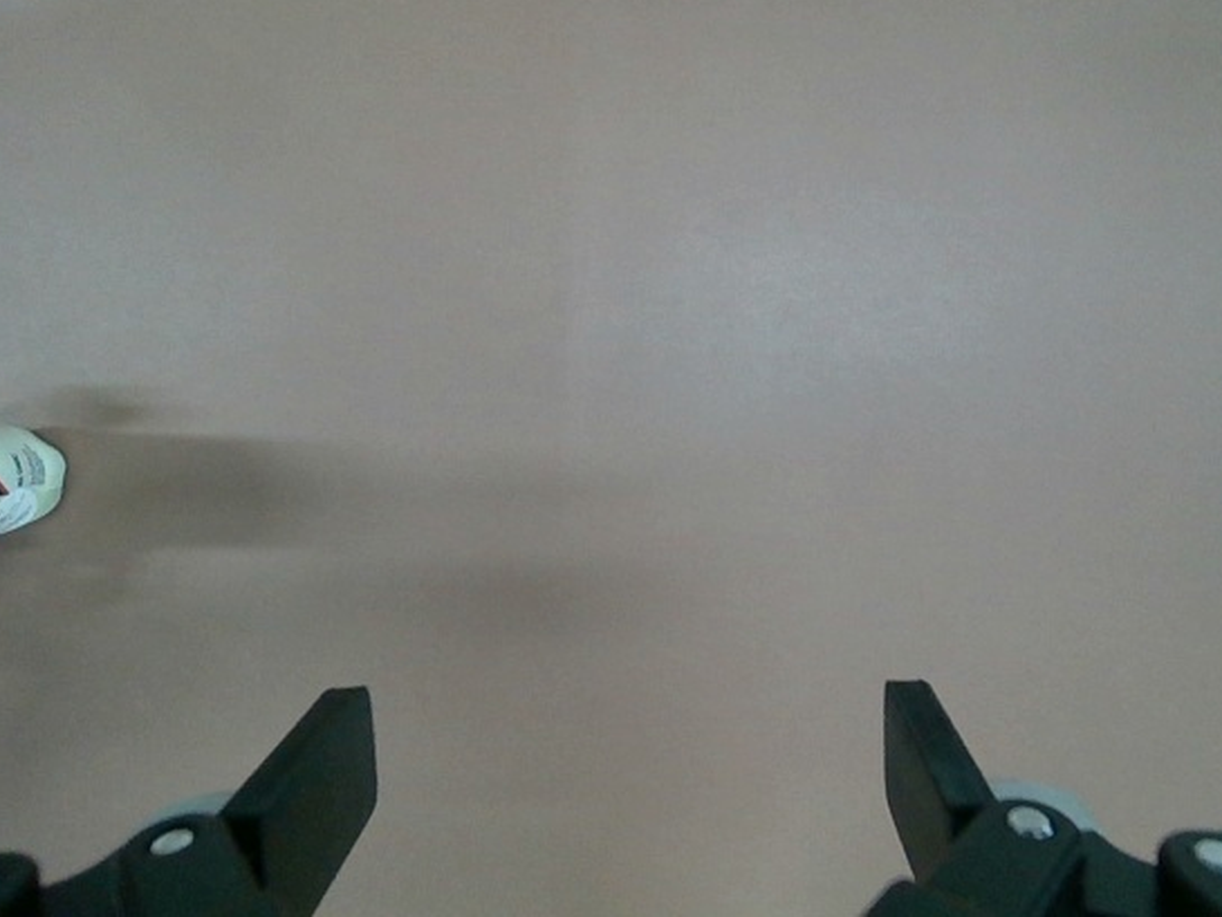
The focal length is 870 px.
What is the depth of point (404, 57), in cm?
62.7
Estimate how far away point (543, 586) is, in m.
0.632
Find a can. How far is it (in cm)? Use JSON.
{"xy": [10, 478], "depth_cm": 55.4}
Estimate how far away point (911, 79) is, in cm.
63.6
